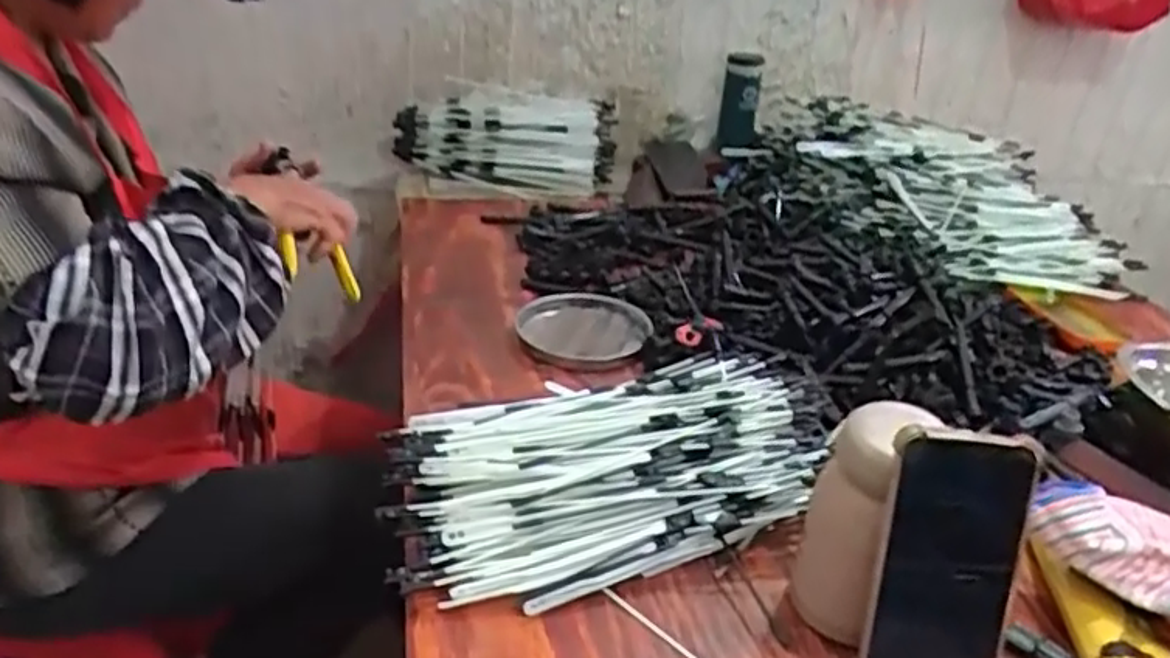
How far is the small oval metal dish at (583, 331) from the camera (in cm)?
88.1
